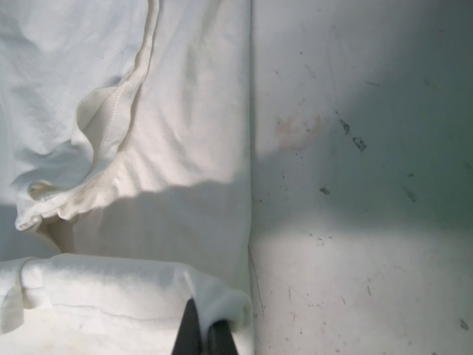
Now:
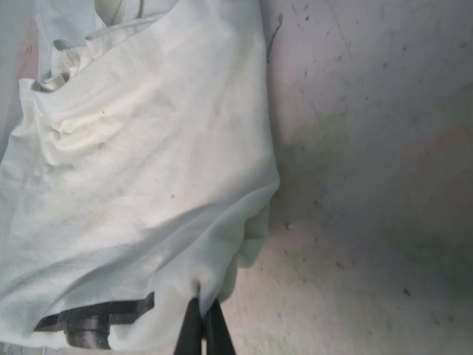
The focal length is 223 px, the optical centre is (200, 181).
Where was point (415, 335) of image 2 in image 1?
out of view
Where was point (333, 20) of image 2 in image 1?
[254, 281]
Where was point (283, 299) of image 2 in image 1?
out of view
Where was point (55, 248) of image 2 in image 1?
out of view
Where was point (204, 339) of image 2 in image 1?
on the gripper
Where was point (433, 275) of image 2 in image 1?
out of view
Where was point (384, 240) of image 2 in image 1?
out of view
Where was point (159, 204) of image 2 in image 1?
out of view
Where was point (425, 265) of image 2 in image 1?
out of view
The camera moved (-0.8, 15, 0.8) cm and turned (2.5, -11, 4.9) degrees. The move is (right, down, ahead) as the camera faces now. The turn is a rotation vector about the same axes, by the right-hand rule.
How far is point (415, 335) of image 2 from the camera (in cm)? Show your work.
Match in image 1: out of view, so can't triangulate
Depth: about 10.5 cm
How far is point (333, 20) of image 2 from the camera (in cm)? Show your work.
Match in image 1: (254, 281)
Lens distortion: small, but non-square pixels can throw off triangulation
Depth: about 12.7 cm
